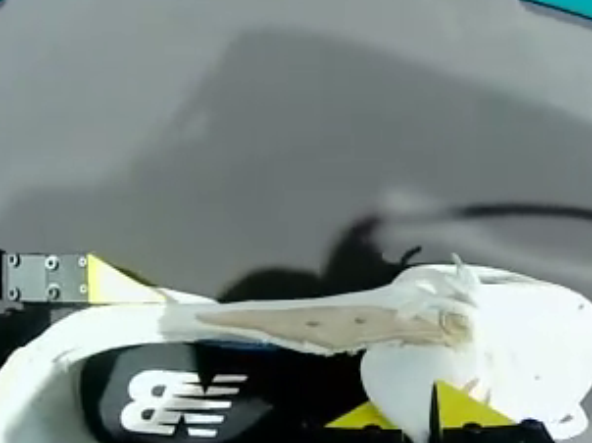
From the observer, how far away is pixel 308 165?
22.8 centimetres

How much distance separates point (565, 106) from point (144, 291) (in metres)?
0.290

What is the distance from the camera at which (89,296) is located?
0.533ft

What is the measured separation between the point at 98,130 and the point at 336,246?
0.511 ft

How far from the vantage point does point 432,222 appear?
227 millimetres

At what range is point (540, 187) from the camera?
0.235m

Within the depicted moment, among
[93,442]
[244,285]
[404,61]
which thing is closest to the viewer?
[93,442]

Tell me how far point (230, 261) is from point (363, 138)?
0.100 m

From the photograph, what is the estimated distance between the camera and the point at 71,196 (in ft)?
0.713

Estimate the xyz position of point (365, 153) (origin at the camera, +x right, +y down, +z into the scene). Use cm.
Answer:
(3.8, -3.8, 23.1)

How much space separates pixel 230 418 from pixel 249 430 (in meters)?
0.010

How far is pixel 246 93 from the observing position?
0.759ft

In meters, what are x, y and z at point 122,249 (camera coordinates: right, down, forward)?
(-0.097, 0.014, 0.216)

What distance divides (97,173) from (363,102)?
16.1 cm

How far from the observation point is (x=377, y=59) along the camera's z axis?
240 millimetres

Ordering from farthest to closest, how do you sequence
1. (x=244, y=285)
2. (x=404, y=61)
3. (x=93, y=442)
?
(x=404, y=61) → (x=244, y=285) → (x=93, y=442)

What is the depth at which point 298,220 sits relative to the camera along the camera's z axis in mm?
223

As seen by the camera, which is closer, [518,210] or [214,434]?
[214,434]

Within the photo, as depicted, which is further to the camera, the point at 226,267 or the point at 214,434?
the point at 226,267

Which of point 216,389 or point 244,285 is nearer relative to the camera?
point 216,389

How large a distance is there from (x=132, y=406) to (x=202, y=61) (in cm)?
18.6

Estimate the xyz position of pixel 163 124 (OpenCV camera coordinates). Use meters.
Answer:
(-0.078, -0.054, 0.226)

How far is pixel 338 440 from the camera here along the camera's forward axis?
8.8 centimetres
